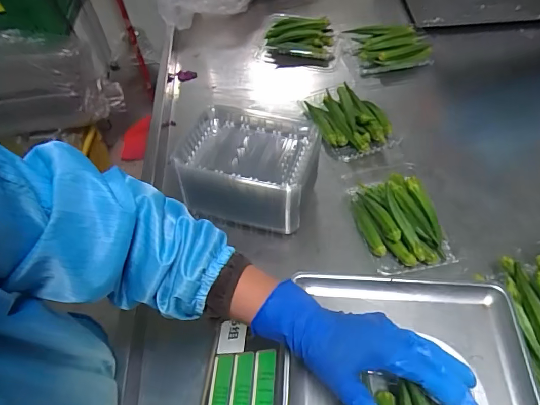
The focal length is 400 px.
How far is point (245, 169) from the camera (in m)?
0.59
